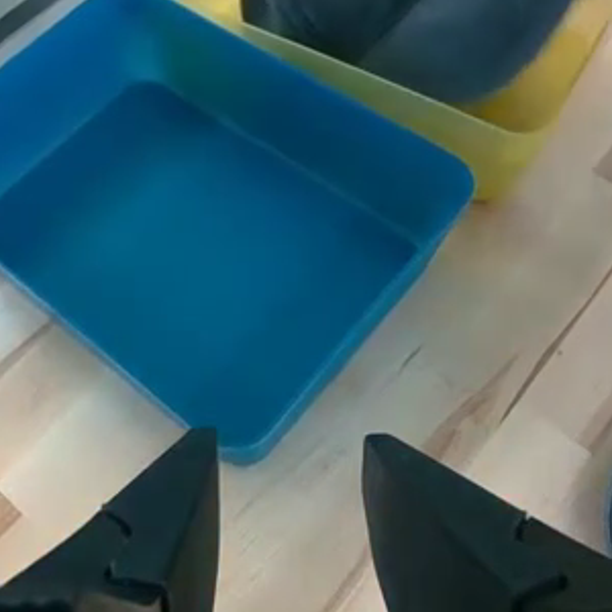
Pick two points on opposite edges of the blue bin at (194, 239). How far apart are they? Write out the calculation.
Physical size: about 19.6 cm
Opposite edges: (65, 323), (282, 63)
Size in pixels = sqrt((282 - 65)^2 + (323 - 63)^2) = 339 px
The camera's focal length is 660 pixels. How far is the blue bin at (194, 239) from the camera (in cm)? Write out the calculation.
Distance from the camera = focal length * physical size / size in pixels = 660 * 19.6 / 339 = 38.2 cm
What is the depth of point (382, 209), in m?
0.398
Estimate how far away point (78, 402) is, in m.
0.362
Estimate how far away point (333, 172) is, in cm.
40.4
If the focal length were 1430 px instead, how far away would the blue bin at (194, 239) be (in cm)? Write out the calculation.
Distance from the camera = focal length * physical size / size in pixels = 1430 * 19.6 / 339 = 82.7 cm
